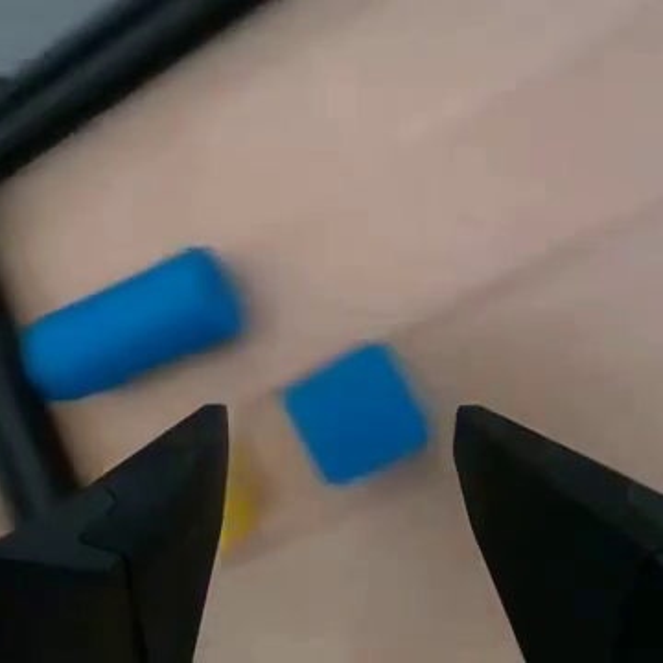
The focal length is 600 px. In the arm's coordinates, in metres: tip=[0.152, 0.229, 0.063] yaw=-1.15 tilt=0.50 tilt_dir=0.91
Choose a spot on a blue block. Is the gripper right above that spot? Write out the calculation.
Blue block: pixel (360, 420)
Where the gripper would land: (367, 428)
Offset right in the image ≈ -0.001 m
Offset up in the image ≈ 0.002 m
Image right, in the arm's axes = (cos(yaw), sin(yaw)) = (cos(-1.15), sin(-1.15)) = (0.408, -0.913)
Image up, in the arm's axes = (-sin(yaw), cos(yaw)) = (0.913, 0.408)
Move = offset right × image right + offset up × image up = -0.001 × (0.408, -0.913) + 0.002 × (0.913, 0.408) = (0.001, 0.002) m
Target = tip + move = (0.152, 0.229) + (0.001, 0.002) = (0.153, 0.231) m
Distance to move = √(0.001² + 0.002²) = 0.002 m
Lined up (within 0.02 m)? 0.002 < 0.02, so yes
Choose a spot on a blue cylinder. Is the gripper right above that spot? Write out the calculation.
Blue cylinder: pixel (166, 314)
Where the gripper would land: (367, 428)
Offset right in the image ≈ -0.057 m
Offset up in the image ≈ 0.031 m
Image right, in the arm's axes = (cos(yaw), sin(yaw)) = (cos(-1.15), sin(-1.15)) = (0.408, -0.913)
Image up, in the arm's axes = (-sin(yaw), cos(yaw)) = (0.913, 0.408)
Move = offset right × image right + offset up × image up = -0.057 × (0.408, -0.913) + 0.031 × (0.913, 0.408) = (0.005, 0.065) m
Target = tip + move = (0.152, 0.229) + (0.005, 0.065) = (0.157, 0.294) m
Distance to move = √(0.005² + 0.065²) = 0.065 m
Lined up (within 0.02 m)? 0.065 ≥ 0.02, so no
